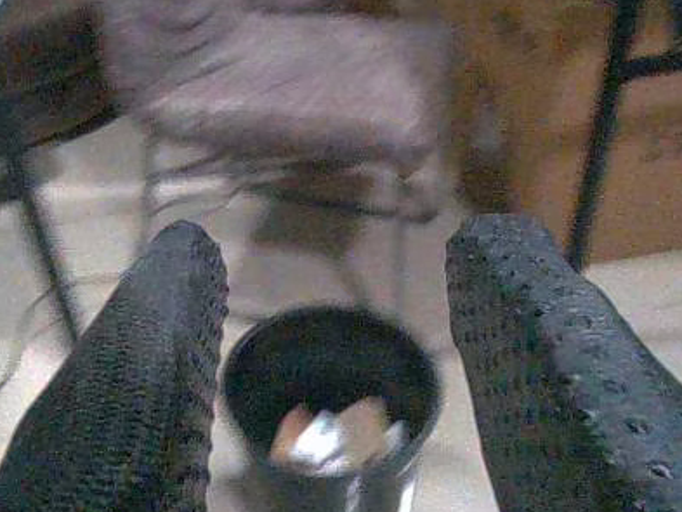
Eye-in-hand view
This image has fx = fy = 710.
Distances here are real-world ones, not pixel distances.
Prompt: What's the distance between the point at <165, 45> and the point at <490, 365>?
Response: Somewhere around 0.979 m.

Prompt: Estimate the distance between the camera and the point at <165, 45>.
Response: It's 0.975 m away.

Prompt: I'd like the distance from the camera to the point at <592, 162>.
Response: About 0.941 m from the camera.

